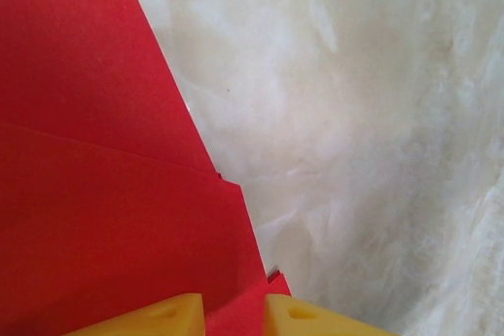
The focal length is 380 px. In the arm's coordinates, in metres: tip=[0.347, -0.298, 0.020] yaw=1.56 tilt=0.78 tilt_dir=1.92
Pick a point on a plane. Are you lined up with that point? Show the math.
Plane: at (70, 208)
Spot straight below the gripper: (220, 303)
Gap right in the picture ≈ -0.034 m
Gap up in the picture ≈ 0.032 m
Picture right, in the arm's axes = (cos(yaw), sin(yaw)) = (cos(1.56), sin(1.56)) = (0.011, 1.000)
Picture up, in the arm's axes = (-sin(yaw), cos(yaw)) = (-1.000, 0.011)
Move = gap right · picture right + gap up · picture up = -0.034 · (0.011, 1.000) + 0.032 · (-1.000, 0.011) = (-0.032, -0.034) m
Goal = tip + move = (0.347, -0.298) + (-0.032, -0.034) = (0.315, -0.332) m
Distance to move = √((-0.032)² + (-0.034)²) = 0.047 m
Lined up (within 0.02 m)? 0.047 ≥ 0.02, so no
